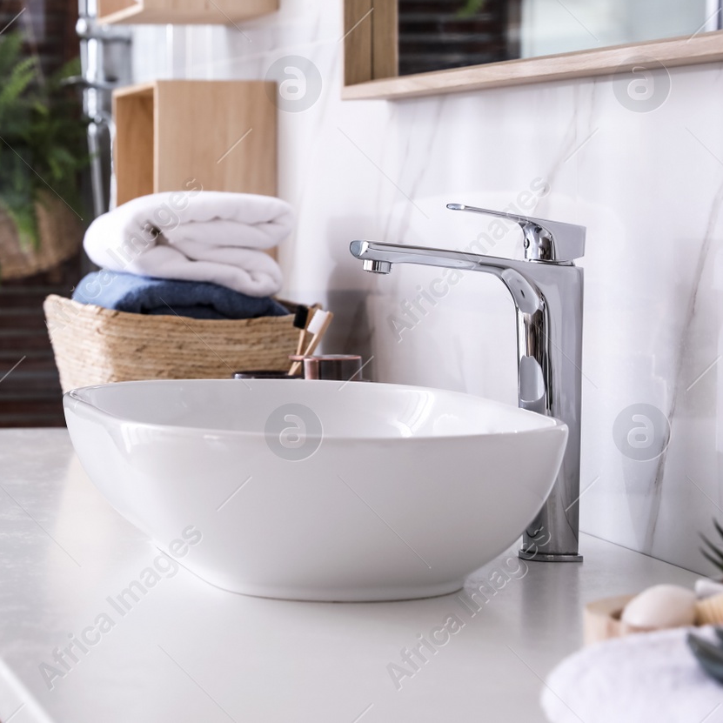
Q: Which is closer to where the photo was taken from, the chrome faucet or the woven wicker basket at (159, 344)?
A: The chrome faucet.
Q: distance camera the spot at pixel (3, 359)
Measure in cm. Roughly is fine.
A: 309 cm.
Q: Is the distance from the camera to the white vessel sink greater than the distance to the folded white towel at (196, 239)? True or false?
A: False.
